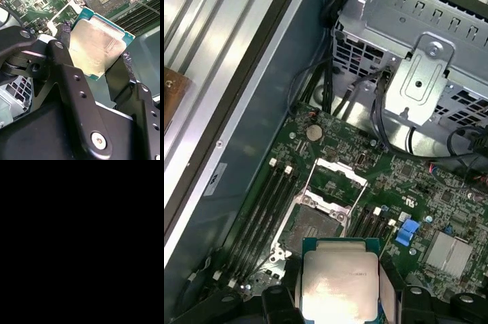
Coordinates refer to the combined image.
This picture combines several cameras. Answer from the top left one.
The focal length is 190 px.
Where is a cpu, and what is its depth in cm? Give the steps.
Location: (97, 51)
Edge pixels: (71, 31), (116, 59)
Size in the image = √((116 - 71)² + (59 - 31)²) = 53 px
Actual size ≈ 4.2 cm
Depth = focal length × actual size / size in the image = 190 × 4.2 / 53 = 15.1 cm
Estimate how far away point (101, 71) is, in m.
0.16
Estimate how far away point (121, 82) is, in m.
0.14
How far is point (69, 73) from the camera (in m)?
0.09
